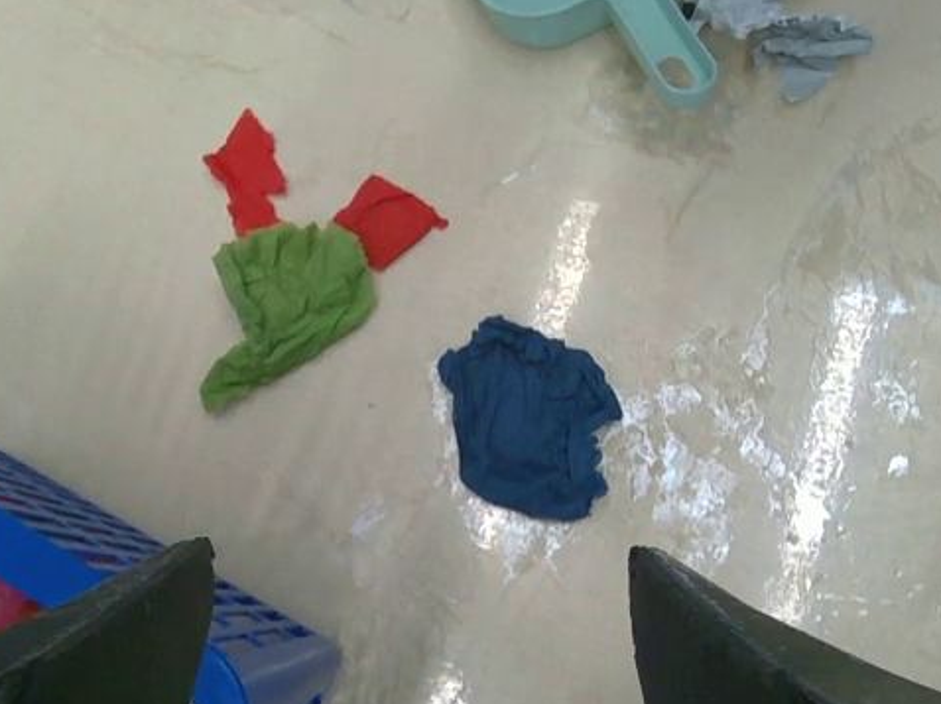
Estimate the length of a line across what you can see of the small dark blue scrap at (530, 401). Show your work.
Real span: about 8.5 cm
Opposite edges: (497, 504), (552, 338)
Apparent span = sqrt((552 - 497)^2 + (504 - 338)^2) = 175 px
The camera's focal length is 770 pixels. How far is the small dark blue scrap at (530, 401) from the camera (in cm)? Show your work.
Distance = focal length * real span / apparent span = 770 * 8.5 / 175 = 37.4 cm
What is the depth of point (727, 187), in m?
0.387
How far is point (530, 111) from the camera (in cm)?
40.9
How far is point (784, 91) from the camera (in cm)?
38.8
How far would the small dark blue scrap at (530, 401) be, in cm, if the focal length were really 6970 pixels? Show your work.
Distance = focal length * real span / apparent span = 6970 * 8.5 / 175 = 338.5 cm
